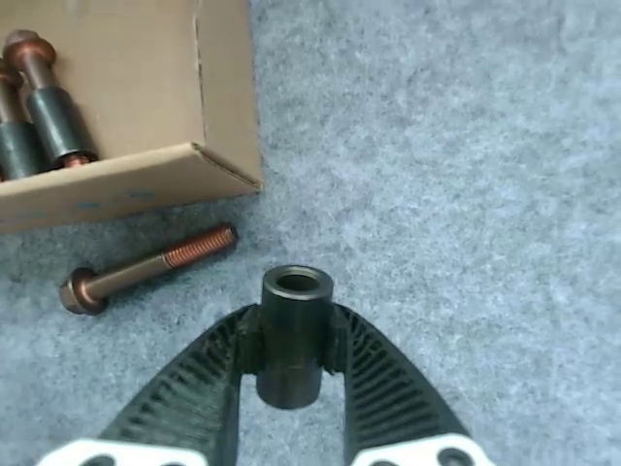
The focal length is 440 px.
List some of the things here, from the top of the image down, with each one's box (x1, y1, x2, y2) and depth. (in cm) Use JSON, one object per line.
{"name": "cardboard box", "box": [0, 0, 262, 232], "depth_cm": 19.2}
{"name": "copper-colored bolt", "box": [3, 30, 92, 168], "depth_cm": 19.3}
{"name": "copper-colored bolt", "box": [0, 58, 26, 123], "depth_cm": 19.6}
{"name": "copper-colored bolt", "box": [59, 223, 238, 316], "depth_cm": 17.7}

